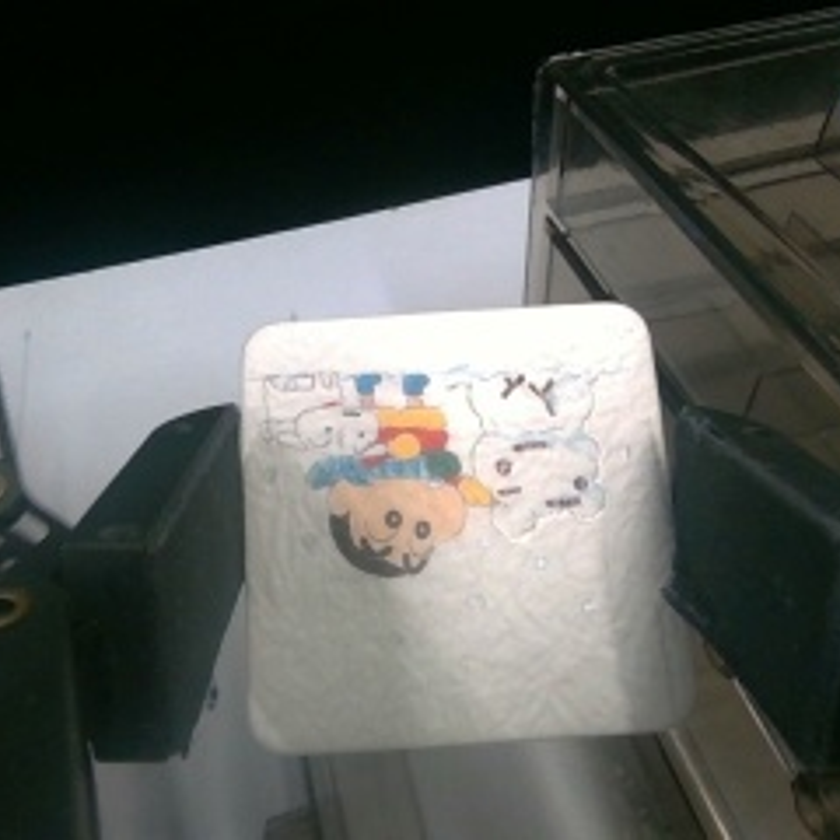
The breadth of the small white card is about 1.9 in.
